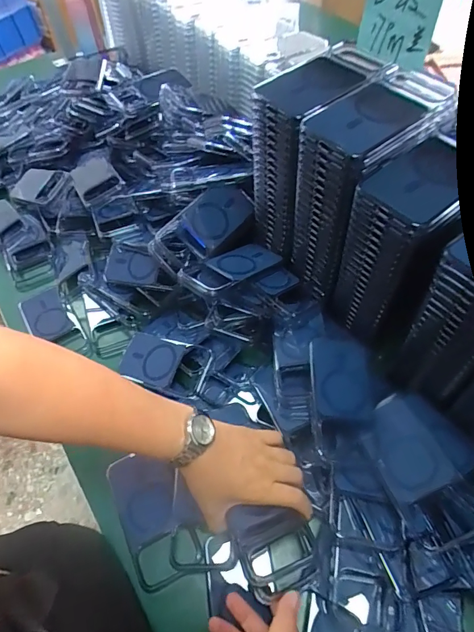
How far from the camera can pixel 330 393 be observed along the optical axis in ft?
1.54

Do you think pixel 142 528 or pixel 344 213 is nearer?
pixel 344 213

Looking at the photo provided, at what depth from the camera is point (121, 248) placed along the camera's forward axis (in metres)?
0.64

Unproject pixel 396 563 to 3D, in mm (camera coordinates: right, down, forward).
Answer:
(168, 260, 420)

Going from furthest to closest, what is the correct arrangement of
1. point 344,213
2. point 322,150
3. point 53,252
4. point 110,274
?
point 53,252 → point 110,274 → point 344,213 → point 322,150

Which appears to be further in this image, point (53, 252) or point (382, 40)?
point (53, 252)

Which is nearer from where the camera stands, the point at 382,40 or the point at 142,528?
the point at 382,40

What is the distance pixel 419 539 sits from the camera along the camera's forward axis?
41.2 cm

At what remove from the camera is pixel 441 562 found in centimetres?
41.0

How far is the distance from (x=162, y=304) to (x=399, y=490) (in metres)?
0.39

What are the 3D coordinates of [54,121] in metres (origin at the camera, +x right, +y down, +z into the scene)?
(-0.364, -0.389, 0.800)

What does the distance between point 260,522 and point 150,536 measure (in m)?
0.15

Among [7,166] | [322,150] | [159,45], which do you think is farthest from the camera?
[159,45]

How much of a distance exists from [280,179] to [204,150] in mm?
189

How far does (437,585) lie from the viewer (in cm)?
40.4

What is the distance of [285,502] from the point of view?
1.298ft

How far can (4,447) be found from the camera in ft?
4.31

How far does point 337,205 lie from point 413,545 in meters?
0.37

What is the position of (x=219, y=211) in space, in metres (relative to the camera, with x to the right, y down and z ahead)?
(-0.026, -0.154, 0.588)

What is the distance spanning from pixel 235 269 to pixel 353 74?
0.27 m

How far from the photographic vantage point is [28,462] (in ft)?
4.21

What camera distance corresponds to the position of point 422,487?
41.0cm

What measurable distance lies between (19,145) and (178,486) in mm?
792
